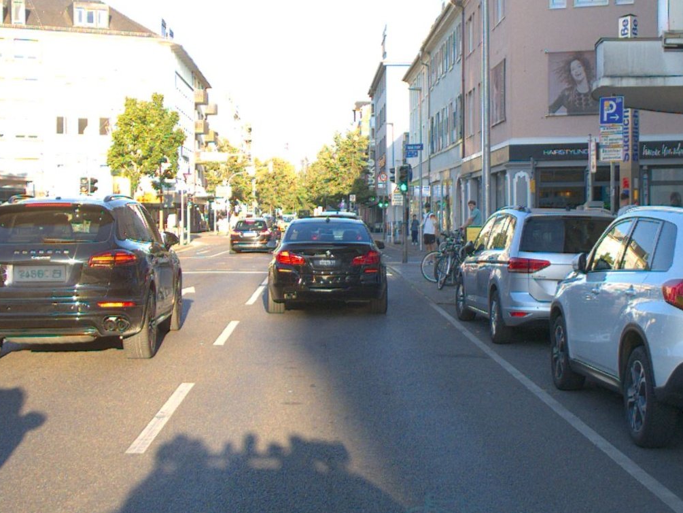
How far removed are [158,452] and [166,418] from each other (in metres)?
1.17

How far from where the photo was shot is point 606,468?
22.5ft

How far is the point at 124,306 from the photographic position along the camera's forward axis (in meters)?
11.0

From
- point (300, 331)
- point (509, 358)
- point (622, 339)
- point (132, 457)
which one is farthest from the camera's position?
point (300, 331)

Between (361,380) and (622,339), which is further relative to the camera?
(361,380)

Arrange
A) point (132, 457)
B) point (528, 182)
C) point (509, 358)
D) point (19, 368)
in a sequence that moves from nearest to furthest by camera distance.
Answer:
point (132, 457)
point (19, 368)
point (509, 358)
point (528, 182)

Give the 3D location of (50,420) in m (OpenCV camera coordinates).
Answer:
(-2.16, 1.16, 8.24)

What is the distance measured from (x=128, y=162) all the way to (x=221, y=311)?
38325 mm

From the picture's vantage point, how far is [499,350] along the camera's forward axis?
12815 mm

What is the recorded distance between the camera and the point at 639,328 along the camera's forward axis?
7.75 m

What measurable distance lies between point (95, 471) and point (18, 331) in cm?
444

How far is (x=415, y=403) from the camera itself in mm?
9131

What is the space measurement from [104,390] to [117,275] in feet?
4.65

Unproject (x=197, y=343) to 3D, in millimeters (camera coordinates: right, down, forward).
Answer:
(-1704, 983, 13075)

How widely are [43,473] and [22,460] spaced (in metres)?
0.45

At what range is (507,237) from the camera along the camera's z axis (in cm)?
1352

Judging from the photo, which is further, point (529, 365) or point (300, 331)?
point (300, 331)

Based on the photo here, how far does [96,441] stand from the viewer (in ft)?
24.5

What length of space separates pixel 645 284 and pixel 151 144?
161ft

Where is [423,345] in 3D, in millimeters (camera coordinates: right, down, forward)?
(979, 1022, 13180)

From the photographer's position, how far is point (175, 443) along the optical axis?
7469mm

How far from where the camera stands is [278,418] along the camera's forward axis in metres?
8.46
